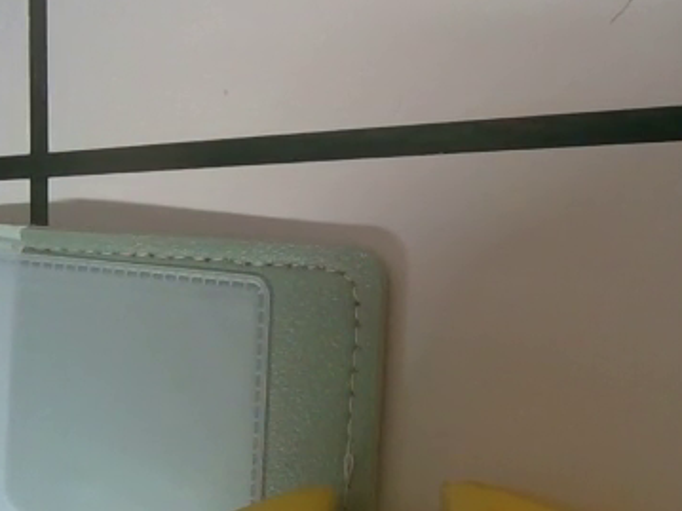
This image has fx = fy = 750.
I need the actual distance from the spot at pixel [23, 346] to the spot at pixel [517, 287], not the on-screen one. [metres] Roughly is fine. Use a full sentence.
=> The direct distance between the spot at pixel [23, 346] and the spot at pixel [517, 287] works out to 0.07 metres.
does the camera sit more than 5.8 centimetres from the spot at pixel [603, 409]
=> Yep
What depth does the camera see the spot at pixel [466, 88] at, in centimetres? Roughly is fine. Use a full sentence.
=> The spot at pixel [466, 88] lies at roughly 9 centimetres from the camera.
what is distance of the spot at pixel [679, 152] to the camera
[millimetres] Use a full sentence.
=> The depth of the spot at pixel [679, 152] is 82 millimetres.
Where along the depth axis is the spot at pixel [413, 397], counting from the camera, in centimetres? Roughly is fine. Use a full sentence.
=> From the viewpoint of this photo, the spot at pixel [413, 397] is 10 centimetres away.
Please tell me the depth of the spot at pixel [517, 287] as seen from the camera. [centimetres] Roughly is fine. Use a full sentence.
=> Along the camera's viewing axis, the spot at pixel [517, 287] is 9 centimetres out.
